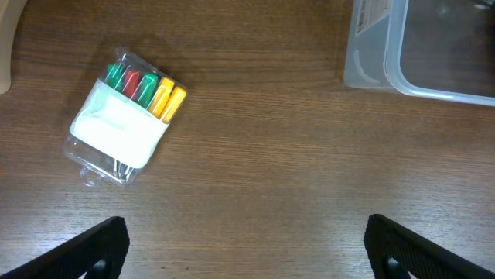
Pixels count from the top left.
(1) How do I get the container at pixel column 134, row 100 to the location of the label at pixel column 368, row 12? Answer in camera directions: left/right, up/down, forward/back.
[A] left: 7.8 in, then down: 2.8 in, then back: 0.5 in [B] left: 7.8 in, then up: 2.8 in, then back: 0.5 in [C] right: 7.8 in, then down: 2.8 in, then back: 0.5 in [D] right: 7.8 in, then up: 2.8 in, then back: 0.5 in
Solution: D
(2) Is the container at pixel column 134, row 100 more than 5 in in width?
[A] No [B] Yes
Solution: A
